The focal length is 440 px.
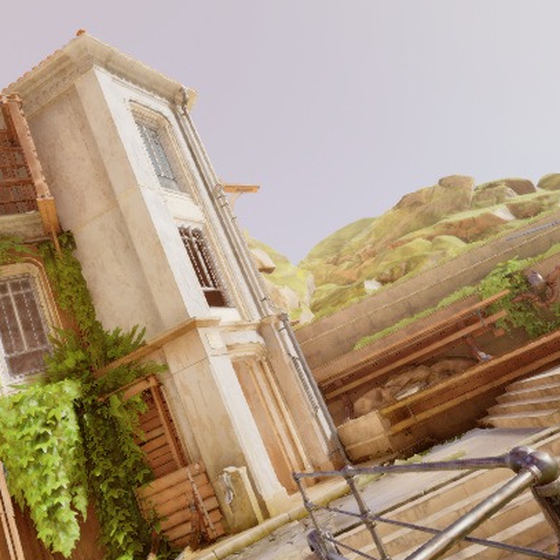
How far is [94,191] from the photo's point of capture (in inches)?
477

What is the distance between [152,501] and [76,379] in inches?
131

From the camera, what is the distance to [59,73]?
42.7 ft

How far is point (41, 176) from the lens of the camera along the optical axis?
11.4 meters

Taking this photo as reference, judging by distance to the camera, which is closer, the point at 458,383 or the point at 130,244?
the point at 458,383

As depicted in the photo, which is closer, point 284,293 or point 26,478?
point 26,478

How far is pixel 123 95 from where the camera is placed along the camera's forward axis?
43.8 ft

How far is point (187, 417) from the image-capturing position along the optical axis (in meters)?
9.54

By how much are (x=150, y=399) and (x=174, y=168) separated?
7201 mm

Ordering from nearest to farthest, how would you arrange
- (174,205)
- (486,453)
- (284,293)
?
(486,453) → (174,205) → (284,293)

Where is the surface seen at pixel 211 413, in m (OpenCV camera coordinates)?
(-1.48, 2.94, 9.39)

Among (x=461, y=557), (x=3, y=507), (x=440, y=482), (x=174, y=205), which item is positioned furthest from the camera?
(x=174, y=205)

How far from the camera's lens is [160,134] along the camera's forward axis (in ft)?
47.4

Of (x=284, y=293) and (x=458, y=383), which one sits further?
(x=284, y=293)

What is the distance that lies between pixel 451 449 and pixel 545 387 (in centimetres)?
213

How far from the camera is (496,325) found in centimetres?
1219

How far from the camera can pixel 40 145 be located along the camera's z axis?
13084 mm

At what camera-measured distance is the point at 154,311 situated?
1073 cm

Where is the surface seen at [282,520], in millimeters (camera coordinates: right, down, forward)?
(56, 4561, 7872)

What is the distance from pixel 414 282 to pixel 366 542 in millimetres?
10223

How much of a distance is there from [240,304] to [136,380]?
138 inches

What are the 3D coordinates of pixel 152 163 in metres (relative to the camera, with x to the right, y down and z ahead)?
(-3.67, -3.29, 13.40)

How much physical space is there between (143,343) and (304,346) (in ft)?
18.9
